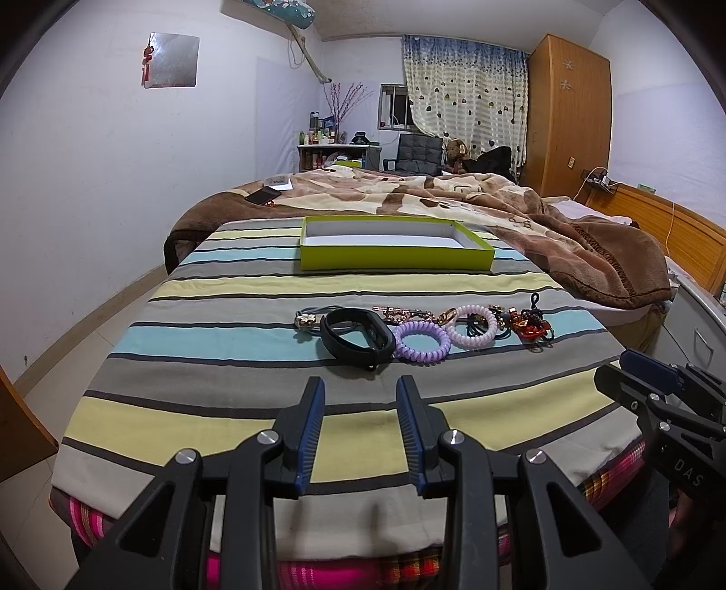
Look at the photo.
### If you stood in front of the camera looking at it, would the striped cloth seen at (x=210, y=361) be on your left?
A: yes
B: no
B

### If this picture were rotated 180 degrees, would the black wristband end up to the right or left of the phone?
A: right
B: left
B

### Which has fewer pixel columns between it and the image's left edge: the black wristband or the phone?
A: the black wristband
B: the phone
B

### Pushing the striped cloth seen at (x=210, y=361) rightward: does that bring it nearer the image centre?
A: no
B: yes
B

